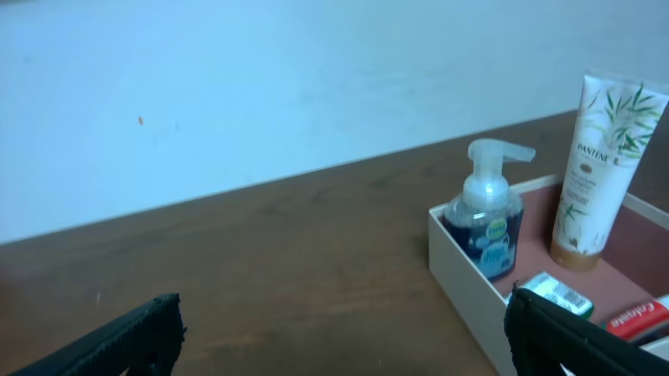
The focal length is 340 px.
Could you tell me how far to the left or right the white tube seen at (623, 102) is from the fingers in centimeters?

right: 24.3 cm

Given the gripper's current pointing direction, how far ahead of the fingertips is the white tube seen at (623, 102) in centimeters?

21.8 cm

